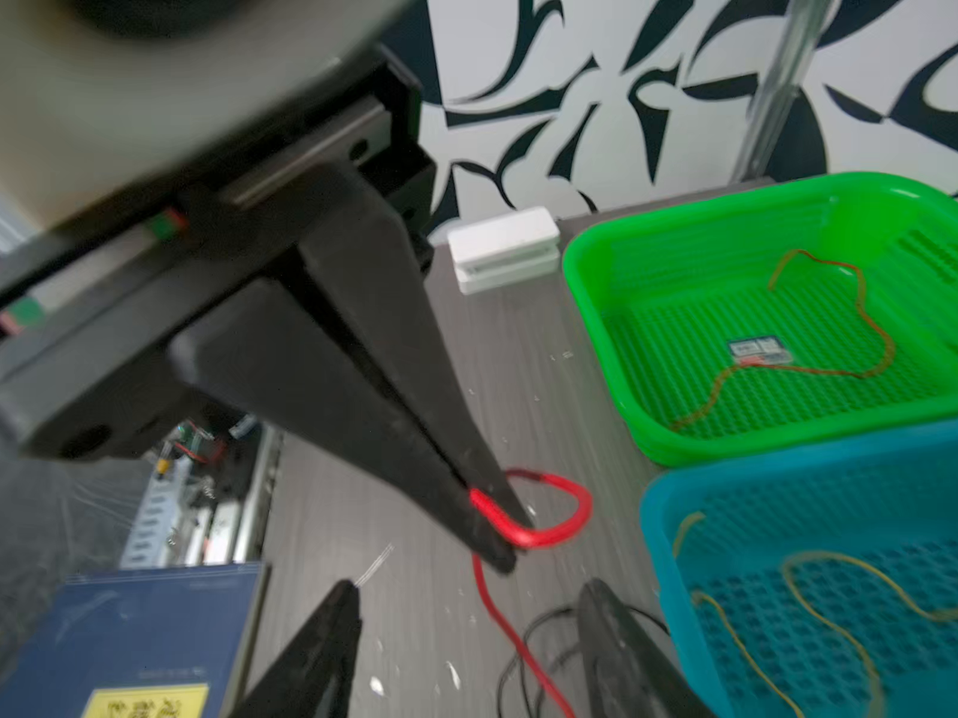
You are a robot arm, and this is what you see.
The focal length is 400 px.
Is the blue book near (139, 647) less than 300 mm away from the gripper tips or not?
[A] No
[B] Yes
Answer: A
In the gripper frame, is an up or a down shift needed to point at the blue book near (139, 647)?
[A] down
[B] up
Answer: A
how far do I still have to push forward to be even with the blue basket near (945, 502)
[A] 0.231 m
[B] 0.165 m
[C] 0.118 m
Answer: B
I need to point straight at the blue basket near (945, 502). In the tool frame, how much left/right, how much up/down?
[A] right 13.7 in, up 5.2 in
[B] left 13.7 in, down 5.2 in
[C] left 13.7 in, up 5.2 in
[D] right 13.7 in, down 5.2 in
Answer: D
